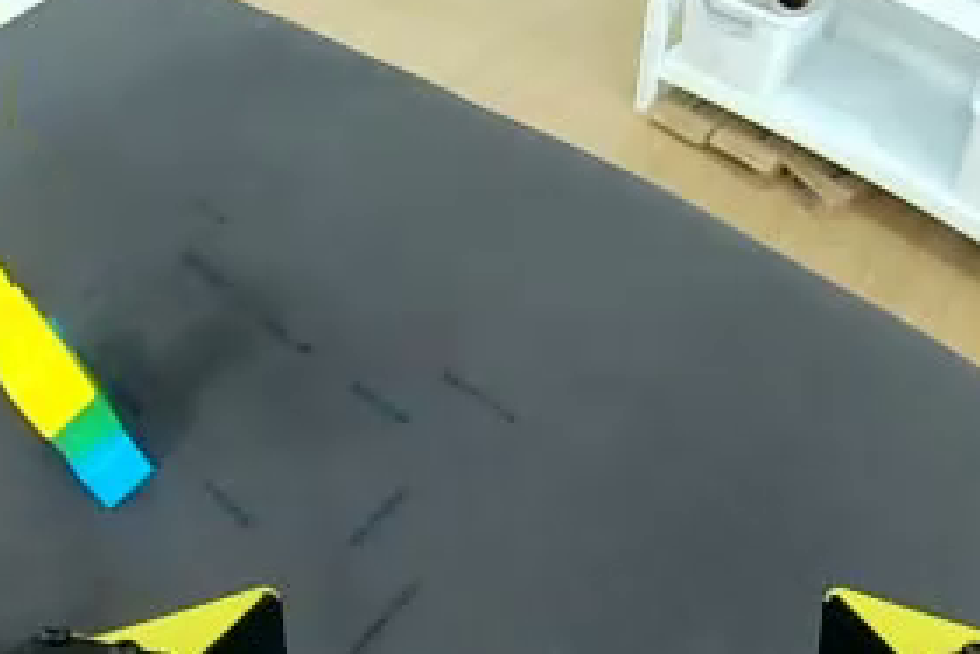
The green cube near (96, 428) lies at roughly 265 mm from the camera.
